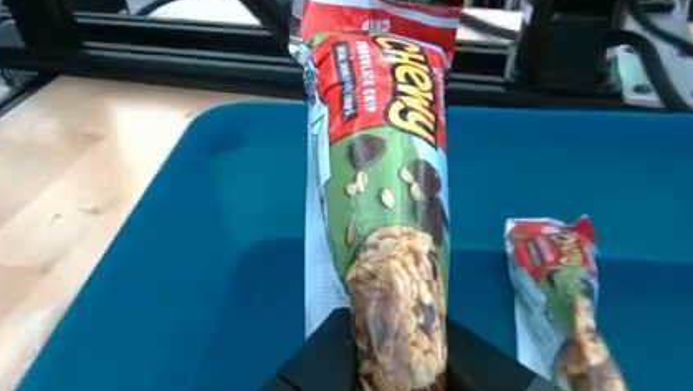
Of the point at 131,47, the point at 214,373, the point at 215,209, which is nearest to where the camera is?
the point at 214,373

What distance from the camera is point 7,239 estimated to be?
0.278 metres

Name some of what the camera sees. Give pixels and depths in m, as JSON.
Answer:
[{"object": "red-green granola bar", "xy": [382, 184], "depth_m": 0.097}, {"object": "blue tray", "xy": [133, 269], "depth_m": 0.169}]

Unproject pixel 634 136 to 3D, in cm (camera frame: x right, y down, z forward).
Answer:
(12.0, -2.4, 22.6)

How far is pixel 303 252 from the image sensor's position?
260 millimetres

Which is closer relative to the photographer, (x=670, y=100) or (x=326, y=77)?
(x=326, y=77)

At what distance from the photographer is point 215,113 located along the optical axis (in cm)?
22.6

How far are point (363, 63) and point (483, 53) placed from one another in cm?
27.5

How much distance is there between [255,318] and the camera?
0.228m

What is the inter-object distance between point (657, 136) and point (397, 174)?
0.576 feet

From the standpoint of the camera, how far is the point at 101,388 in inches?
5.84

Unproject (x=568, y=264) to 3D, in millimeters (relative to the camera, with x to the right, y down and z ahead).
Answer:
(89, 28, 214)

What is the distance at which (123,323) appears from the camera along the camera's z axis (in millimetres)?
162

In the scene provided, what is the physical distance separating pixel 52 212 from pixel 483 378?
0.959 feet

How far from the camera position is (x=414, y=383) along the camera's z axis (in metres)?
0.078

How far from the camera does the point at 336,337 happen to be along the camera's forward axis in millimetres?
87

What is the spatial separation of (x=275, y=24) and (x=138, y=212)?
0.766ft

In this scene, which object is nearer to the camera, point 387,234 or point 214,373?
point 387,234
